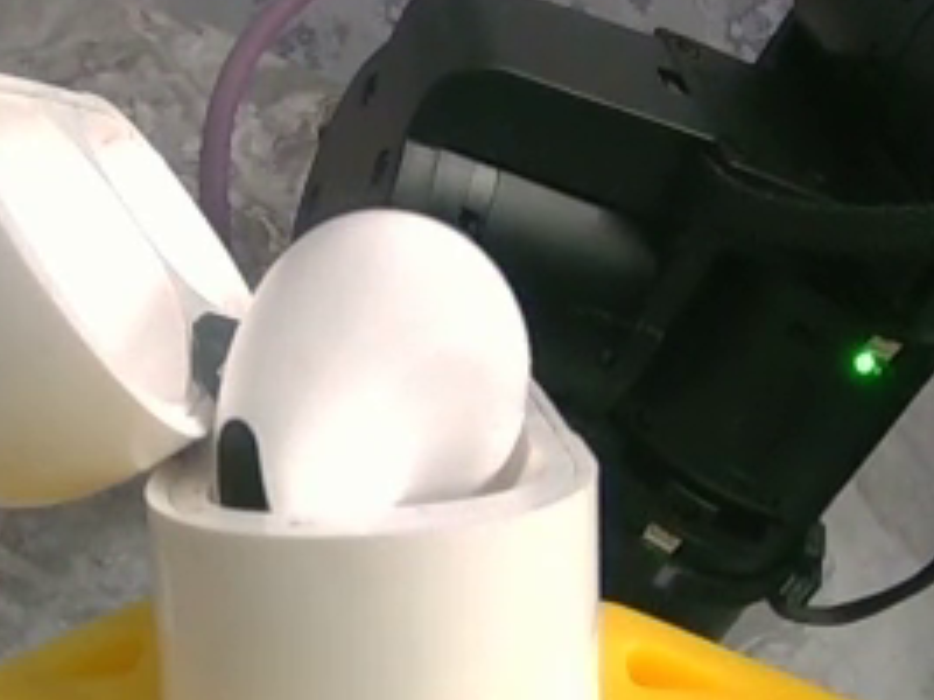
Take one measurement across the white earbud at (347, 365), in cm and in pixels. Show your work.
Actual size ≈ 1.4 cm
Edges: (225, 365), (529, 365)
Size in the image = 529 − 225 = 304 px
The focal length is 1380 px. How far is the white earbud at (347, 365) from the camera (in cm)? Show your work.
Distance = focal length × actual size / size in the image = 1380 × 1.4 / 304 = 6.4 cm
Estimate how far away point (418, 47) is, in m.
0.223
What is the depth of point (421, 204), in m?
0.217
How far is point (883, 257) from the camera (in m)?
0.211
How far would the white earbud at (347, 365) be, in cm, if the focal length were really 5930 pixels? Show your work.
Distance = focal length × actual size / size in the image = 5930 × 1.4 / 304 = 27.3 cm
